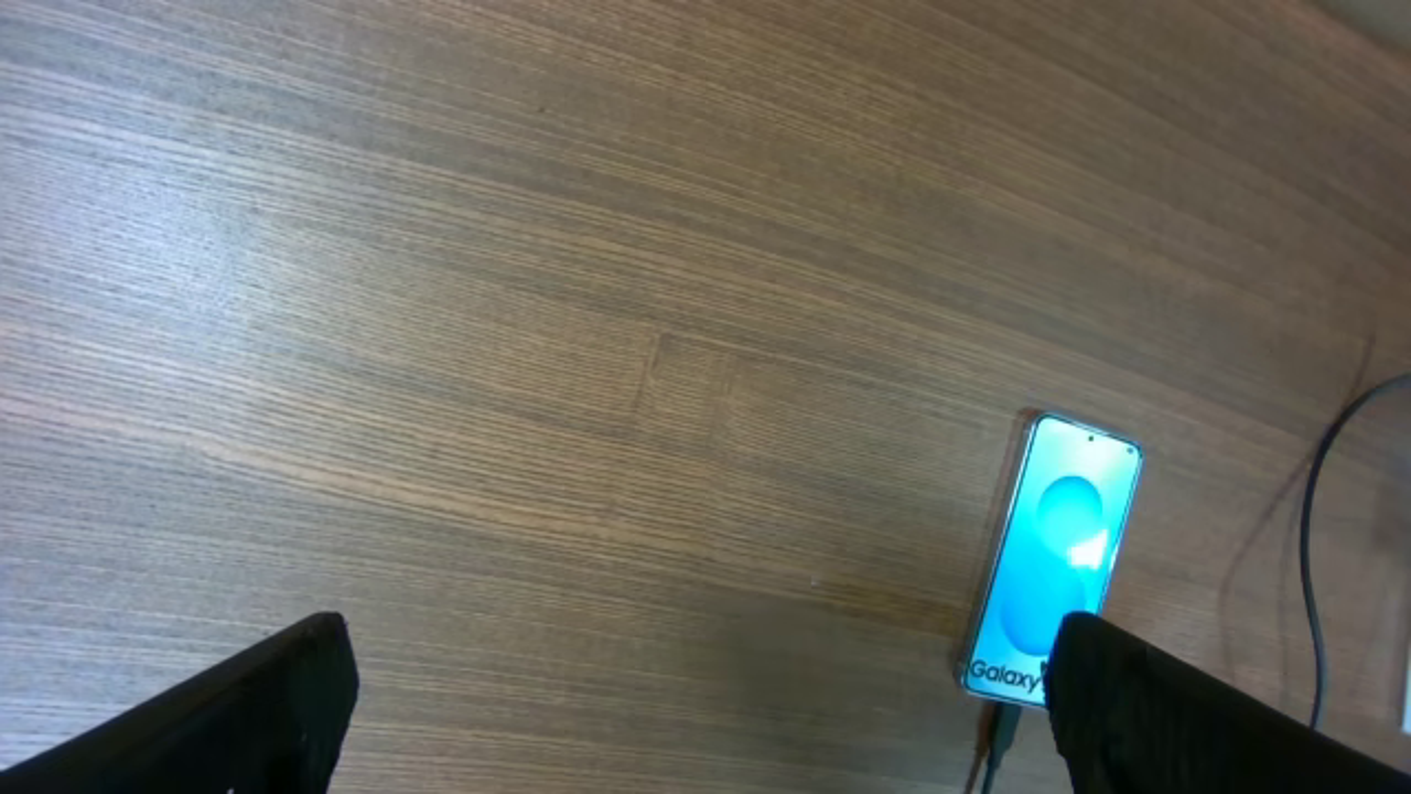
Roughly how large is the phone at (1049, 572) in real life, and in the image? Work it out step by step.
Real span ≈ 14.6 cm
Edges: (1014, 700), (1091, 426)
Span in pixels = sqrt((1091 - 1014)^2 + (700 - 426)^2) = 285 px
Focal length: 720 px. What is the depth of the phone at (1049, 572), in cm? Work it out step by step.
Distance = focal length * real span / span in pixels = 720 * 14.6 / 285 = 36.9 cm
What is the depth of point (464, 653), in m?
0.299
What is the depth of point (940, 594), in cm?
35.7
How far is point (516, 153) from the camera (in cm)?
29.8
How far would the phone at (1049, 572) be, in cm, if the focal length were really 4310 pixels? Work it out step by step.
Distance = focal length * real span / span in pixels = 4310 * 14.6 / 285 = 220.8 cm
